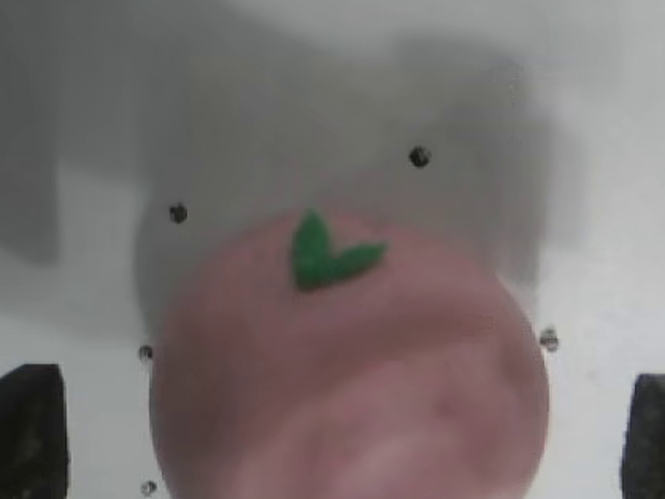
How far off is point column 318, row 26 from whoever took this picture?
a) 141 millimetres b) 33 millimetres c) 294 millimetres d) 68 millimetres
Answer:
a) 141 millimetres
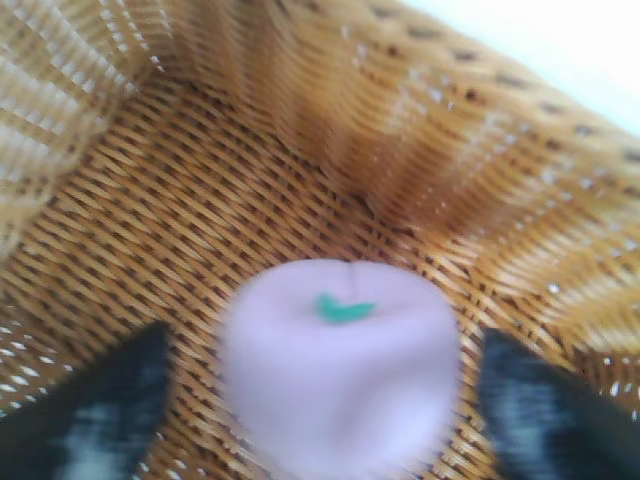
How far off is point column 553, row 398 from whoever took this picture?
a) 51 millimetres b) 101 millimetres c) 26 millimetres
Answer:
b) 101 millimetres
